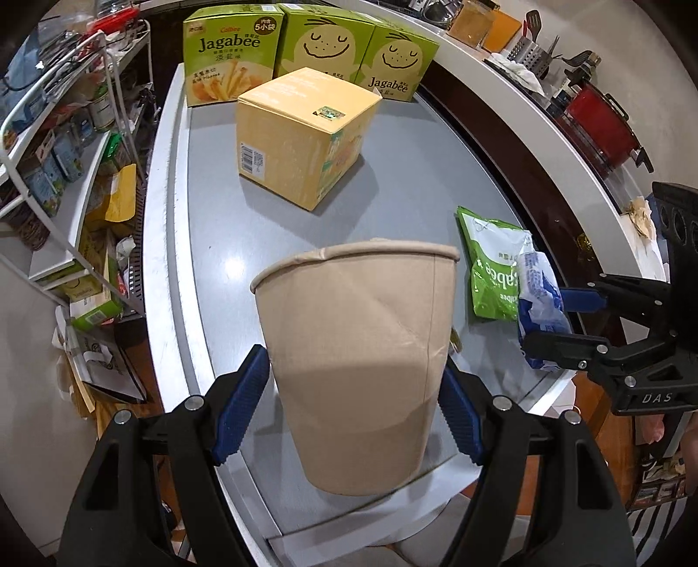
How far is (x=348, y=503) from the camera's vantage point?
126 millimetres

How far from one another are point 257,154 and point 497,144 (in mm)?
286

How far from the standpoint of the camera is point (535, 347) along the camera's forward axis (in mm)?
121

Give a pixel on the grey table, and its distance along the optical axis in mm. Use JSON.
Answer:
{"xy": [406, 192], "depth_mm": 240}

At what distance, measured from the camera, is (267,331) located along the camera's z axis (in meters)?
0.098

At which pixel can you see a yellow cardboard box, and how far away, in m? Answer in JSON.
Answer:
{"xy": [306, 135], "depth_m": 0.142}

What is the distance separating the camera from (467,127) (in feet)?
1.000

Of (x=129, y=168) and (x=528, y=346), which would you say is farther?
(x=129, y=168)

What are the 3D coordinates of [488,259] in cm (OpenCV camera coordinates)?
(12.8, -2.3, 21.6)

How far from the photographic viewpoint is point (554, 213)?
224 millimetres

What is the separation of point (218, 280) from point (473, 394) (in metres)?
0.158

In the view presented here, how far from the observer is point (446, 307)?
0.275ft

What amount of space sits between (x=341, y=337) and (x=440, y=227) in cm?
19.0

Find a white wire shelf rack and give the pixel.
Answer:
[86, 186]

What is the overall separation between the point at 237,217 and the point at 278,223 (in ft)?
0.105

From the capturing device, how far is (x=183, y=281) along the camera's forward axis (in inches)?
6.04

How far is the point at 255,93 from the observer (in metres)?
0.137

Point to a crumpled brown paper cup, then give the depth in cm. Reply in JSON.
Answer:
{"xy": [358, 349], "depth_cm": 7.9}

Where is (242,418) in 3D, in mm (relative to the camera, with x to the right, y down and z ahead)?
(-35, 45, 78)

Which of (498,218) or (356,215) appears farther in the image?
(498,218)

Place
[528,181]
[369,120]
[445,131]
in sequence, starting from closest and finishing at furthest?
1. [369,120]
2. [528,181]
3. [445,131]
